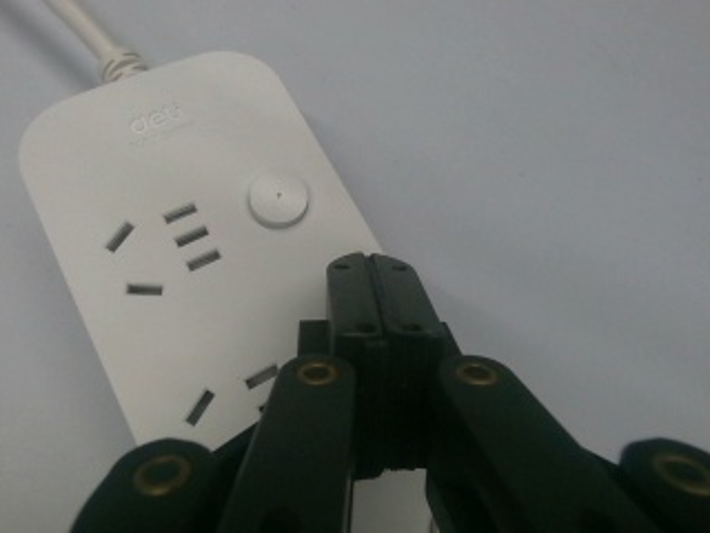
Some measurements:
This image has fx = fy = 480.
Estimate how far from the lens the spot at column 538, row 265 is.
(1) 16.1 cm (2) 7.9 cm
1

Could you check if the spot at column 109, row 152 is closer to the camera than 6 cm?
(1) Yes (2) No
2

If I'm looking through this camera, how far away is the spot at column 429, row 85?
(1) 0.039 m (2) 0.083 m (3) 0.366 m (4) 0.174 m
4

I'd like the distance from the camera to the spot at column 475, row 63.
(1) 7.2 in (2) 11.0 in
1

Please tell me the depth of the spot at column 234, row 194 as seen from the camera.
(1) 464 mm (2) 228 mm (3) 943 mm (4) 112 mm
4

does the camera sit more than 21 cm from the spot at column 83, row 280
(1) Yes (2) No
2

